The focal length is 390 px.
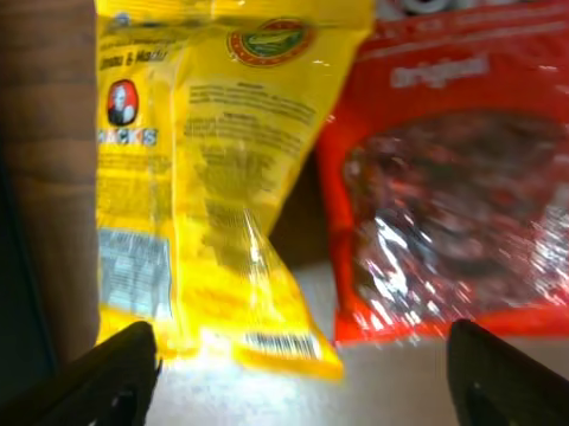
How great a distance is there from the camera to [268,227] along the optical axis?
0.115 metres

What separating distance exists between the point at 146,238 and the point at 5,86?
0.100 meters

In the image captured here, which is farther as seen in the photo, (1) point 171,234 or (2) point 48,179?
(2) point 48,179

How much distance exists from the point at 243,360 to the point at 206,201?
0.218ft

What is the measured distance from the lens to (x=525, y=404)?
0.059 metres

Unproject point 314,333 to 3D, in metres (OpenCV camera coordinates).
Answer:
(0.010, 0.041, 0.132)

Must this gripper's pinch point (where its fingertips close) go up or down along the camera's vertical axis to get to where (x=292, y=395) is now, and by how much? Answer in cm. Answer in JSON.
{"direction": "down", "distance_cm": 5.8}

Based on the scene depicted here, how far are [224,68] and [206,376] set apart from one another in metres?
0.151

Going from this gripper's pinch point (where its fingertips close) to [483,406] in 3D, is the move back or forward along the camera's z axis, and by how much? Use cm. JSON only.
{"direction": "back", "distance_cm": 2.2}

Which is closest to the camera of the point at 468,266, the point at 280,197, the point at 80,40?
the point at 280,197

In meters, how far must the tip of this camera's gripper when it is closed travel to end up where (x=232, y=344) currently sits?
0.052

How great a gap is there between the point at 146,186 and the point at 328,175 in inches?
2.65

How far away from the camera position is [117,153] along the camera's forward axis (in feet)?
0.477

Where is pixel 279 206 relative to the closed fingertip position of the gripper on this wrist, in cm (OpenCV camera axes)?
(-0.4, -3.6, 2.1)

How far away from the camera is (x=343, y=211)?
5.87 inches

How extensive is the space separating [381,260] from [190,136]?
8.2 cm

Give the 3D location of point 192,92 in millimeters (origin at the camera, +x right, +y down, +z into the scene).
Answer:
(-29, -38, 122)

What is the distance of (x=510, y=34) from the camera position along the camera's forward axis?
0.123 m

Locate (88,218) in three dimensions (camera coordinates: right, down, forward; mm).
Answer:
(-92, 2, 182)

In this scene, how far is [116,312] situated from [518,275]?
0.512 feet

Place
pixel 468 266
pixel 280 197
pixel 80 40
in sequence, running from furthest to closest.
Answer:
pixel 80 40, pixel 468 266, pixel 280 197

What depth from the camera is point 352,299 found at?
0.503 ft

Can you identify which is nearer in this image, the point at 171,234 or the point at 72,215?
the point at 171,234

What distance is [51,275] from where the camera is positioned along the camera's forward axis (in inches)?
7.52

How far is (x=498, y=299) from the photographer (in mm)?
141

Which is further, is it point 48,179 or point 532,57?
point 48,179

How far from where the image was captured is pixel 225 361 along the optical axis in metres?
0.152
